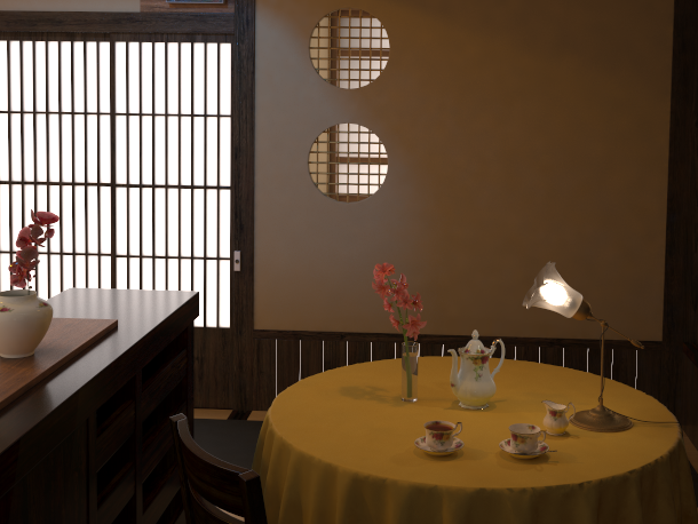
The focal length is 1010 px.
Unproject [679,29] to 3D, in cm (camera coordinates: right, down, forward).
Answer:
(167, -117, 499)

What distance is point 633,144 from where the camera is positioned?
5118 millimetres

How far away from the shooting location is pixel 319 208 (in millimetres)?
5330

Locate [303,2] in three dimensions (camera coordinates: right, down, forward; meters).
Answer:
(-0.24, -1.34, 5.16)

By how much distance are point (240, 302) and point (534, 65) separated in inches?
77.9

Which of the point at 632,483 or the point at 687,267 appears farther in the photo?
the point at 687,267

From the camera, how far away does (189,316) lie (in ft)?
12.1

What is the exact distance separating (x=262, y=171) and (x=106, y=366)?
264 cm

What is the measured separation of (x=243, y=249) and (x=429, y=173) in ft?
3.49

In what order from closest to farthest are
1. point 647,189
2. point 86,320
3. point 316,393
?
point 86,320, point 316,393, point 647,189

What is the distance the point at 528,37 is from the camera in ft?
16.7

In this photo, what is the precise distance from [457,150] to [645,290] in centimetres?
122

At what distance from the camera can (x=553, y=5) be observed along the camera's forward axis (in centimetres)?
504

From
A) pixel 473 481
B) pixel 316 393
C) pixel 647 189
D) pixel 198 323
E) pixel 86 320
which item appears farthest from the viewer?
pixel 198 323

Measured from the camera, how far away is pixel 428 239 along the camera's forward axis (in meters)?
5.30

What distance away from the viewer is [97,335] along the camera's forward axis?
3.08 metres

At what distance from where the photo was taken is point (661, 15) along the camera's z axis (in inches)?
197

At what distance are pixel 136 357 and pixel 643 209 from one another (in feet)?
10.0

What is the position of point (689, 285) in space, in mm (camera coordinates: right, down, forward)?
(1756, 121, 5207)

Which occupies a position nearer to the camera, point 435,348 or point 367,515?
point 367,515

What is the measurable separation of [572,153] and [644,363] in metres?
1.16

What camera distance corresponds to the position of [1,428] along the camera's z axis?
232 cm

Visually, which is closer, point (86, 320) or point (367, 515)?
point (367, 515)
